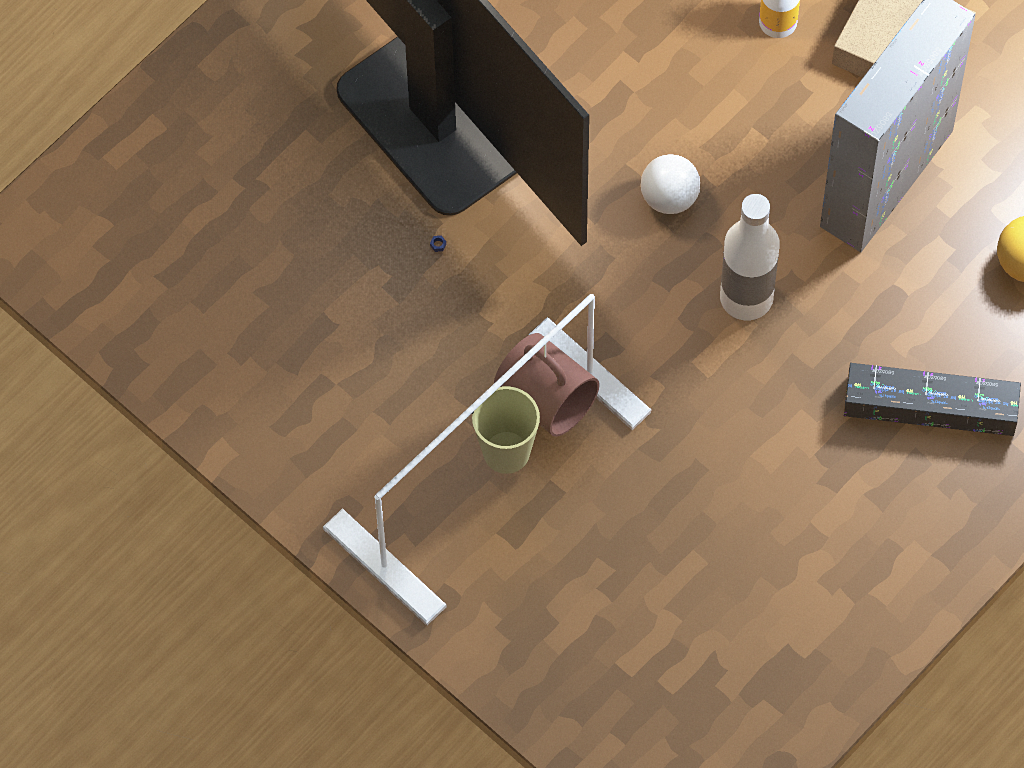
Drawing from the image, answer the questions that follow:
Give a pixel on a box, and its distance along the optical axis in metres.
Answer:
(932, 399), 4.732 metres

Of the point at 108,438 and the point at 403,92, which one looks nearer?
the point at 403,92

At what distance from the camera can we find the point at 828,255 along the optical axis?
190.77 inches

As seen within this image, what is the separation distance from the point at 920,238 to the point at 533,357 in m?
0.50

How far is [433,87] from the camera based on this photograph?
4778 millimetres

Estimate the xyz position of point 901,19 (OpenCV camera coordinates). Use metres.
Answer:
(0.443, -0.414, 4.912)

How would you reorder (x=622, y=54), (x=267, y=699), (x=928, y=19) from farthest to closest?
(x=267, y=699), (x=622, y=54), (x=928, y=19)

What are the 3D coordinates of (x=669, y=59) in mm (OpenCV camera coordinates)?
(180, -371, 4945)

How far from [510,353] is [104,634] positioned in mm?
1164

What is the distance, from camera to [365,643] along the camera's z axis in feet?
18.46

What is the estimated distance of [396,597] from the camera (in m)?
4.68

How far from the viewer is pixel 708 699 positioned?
15.219 ft

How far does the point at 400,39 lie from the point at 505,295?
1.037ft

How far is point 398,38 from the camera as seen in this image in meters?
4.95

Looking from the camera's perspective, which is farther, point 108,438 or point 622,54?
point 108,438

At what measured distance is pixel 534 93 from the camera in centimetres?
457.3

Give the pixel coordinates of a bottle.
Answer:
(750,262)

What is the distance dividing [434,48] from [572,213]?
0.23 meters

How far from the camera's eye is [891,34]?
4904mm
